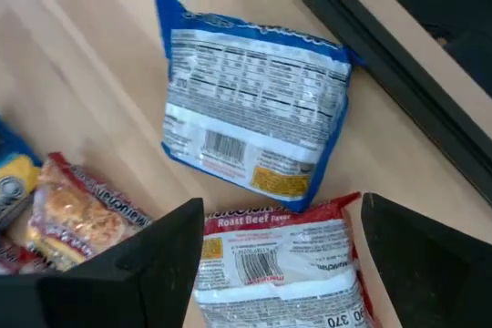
Prompt: if the blue-and-yellow noodle packet at pixel (0, 162) stays where it is, does the gripper have to go left to line up with it?
Response: Yes.

Prompt: Moving the blue noodle packet at pixel (257, 103) horizontally to reach the blue-and-yellow noodle packet at pixel (0, 162): right or left?
Response: Left.

Prompt: Is the blue-and-yellow noodle packet at pixel (0, 162) at a smaller or larger distance from the camera than the blue noodle packet at pixel (257, 103)? Say closer or farther.
Response: Farther.

Prompt: If the blue noodle packet at pixel (257, 103) were slid to the blue-and-yellow noodle packet at pixel (0, 162), which way would it move in the image, down or up?
Response: Down.

